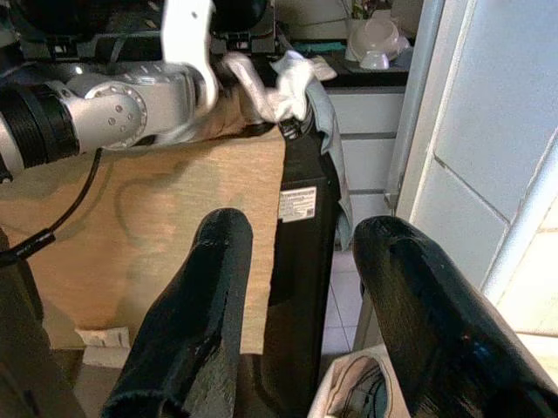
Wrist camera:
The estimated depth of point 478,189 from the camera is 11 inches.
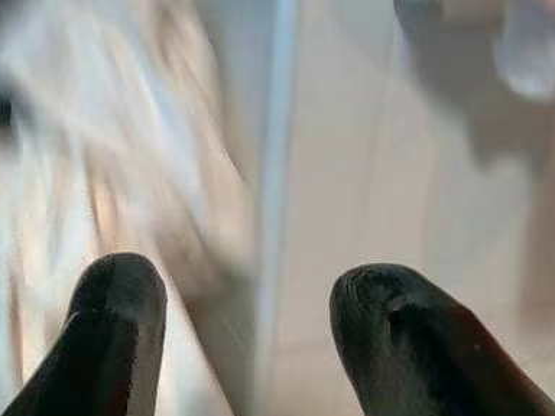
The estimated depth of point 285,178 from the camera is 13 inches.
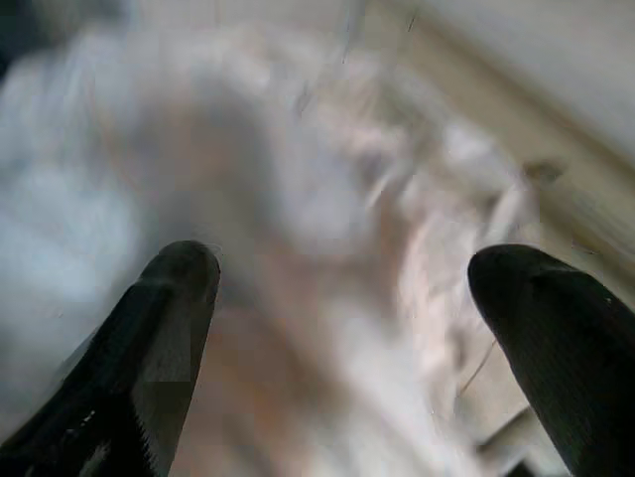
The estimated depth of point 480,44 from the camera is 13 inches.
